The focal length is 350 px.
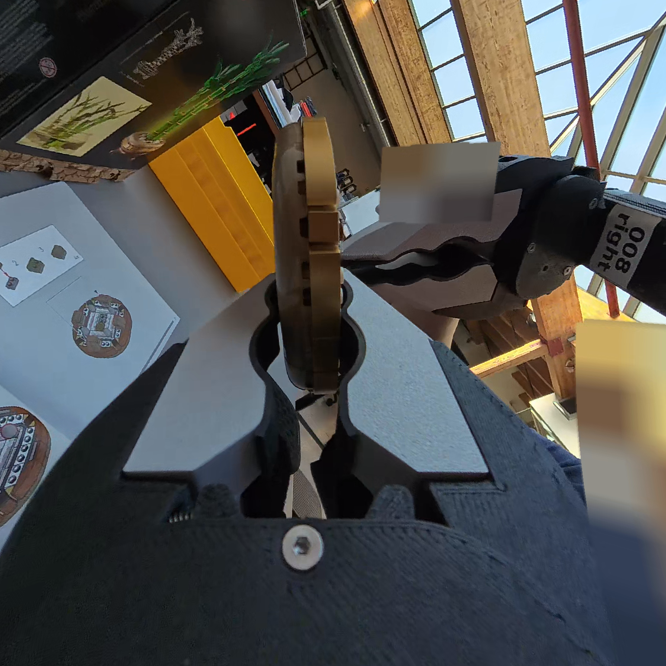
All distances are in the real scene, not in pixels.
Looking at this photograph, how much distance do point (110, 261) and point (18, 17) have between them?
7.33 inches

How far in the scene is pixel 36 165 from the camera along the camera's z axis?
269 mm

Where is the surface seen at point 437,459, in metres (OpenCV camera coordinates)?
(0.019, 0.023, 0.069)

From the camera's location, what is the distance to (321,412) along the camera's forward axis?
2.790m

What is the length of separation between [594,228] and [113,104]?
0.343 m

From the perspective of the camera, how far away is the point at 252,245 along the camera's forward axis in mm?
542

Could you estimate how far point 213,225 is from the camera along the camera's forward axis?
52.4 cm

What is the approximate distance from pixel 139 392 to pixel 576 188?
0.722ft

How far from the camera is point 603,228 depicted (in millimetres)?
204

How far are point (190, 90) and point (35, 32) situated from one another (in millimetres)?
114

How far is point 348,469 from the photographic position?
0.081m

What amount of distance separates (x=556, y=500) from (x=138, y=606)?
0.066m

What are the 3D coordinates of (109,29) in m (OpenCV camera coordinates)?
(-0.140, -0.190, 0.193)

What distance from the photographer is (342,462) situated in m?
0.082

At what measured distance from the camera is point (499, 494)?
65 millimetres

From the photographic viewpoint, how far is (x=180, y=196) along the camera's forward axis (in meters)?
0.500

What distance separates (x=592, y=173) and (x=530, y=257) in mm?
54

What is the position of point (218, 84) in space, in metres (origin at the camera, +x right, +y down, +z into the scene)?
(-0.109, -0.236, 0.303)
